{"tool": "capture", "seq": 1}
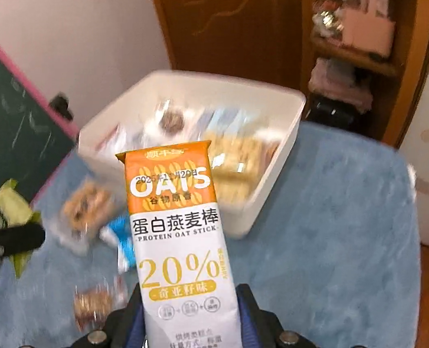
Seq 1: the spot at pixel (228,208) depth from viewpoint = 0.255 m
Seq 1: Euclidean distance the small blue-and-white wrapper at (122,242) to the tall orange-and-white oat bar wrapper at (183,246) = 0.228 m
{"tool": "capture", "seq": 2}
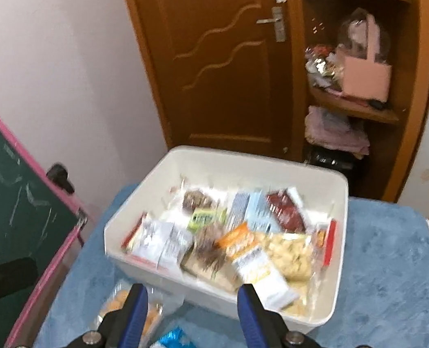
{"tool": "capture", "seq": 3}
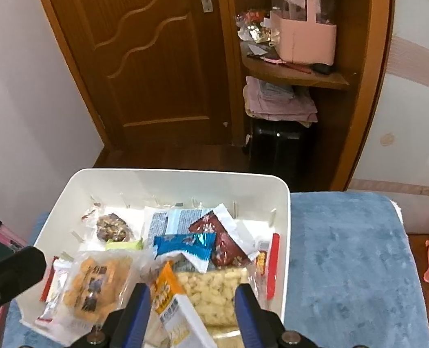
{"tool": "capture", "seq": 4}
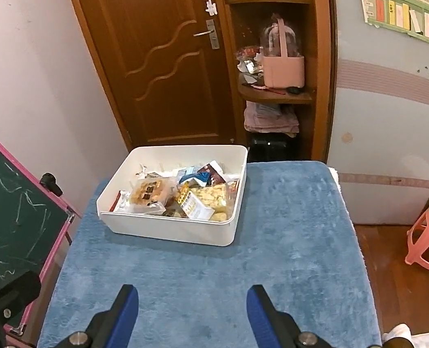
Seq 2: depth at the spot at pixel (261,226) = 0.360 m
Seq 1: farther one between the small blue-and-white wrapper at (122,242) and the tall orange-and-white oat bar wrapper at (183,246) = The small blue-and-white wrapper
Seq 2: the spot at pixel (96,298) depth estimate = 0.324 m
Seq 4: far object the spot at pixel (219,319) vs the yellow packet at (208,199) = The yellow packet at (208,199)
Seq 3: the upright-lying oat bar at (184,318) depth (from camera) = 0.207 m
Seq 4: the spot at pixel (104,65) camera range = 1.483 m
